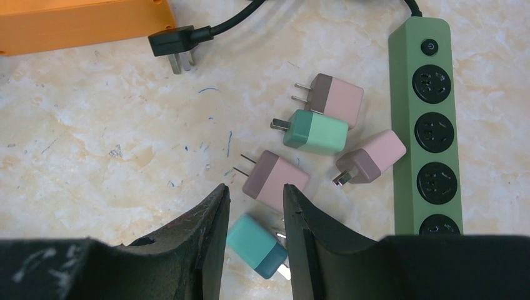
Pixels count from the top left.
Suppose a robot labels objects in order along a horizontal pass, and the orange plastic power strip @ [45, 25] gets an earlier label than the plug @ [315, 131]. Did it start at the right or left?
=> Left.
In image coordinates where x increases rightward, what sign, positive or negative, does the horizontal displacement from the plug @ [315, 131] to the orange plastic power strip @ [45, 25] have?
=> Negative.
